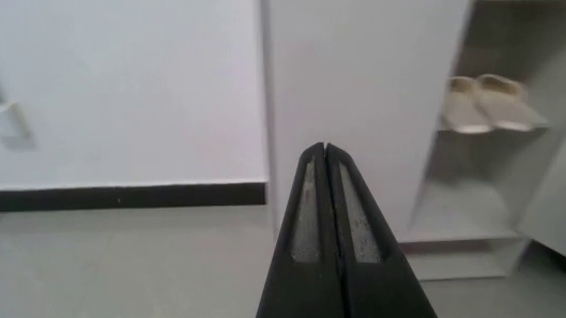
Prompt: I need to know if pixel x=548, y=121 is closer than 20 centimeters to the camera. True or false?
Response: false

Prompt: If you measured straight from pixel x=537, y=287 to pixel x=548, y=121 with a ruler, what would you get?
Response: The straight-line distance between pixel x=537, y=287 and pixel x=548, y=121 is 327 millimeters.

